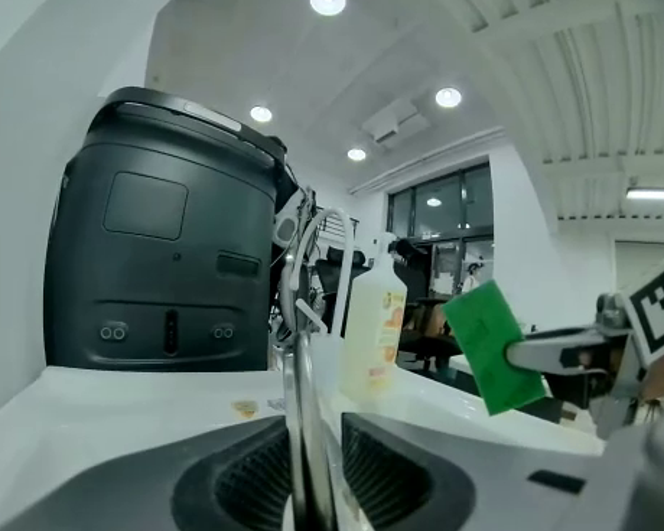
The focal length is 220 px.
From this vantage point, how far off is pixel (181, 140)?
around 39.7 centimeters
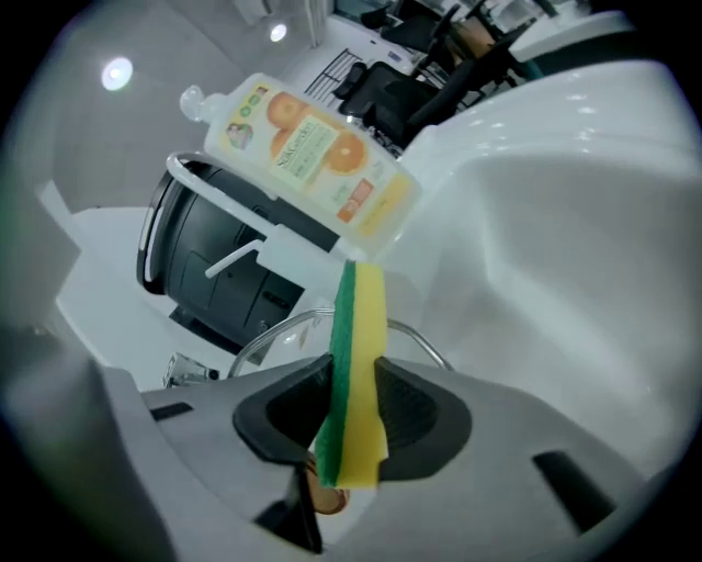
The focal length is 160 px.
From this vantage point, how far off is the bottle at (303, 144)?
around 11.7 centimeters
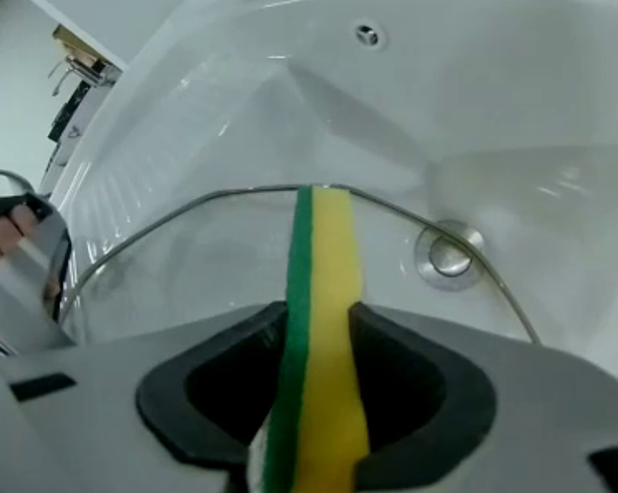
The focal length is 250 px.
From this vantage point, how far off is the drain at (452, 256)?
around 19.2 centimeters
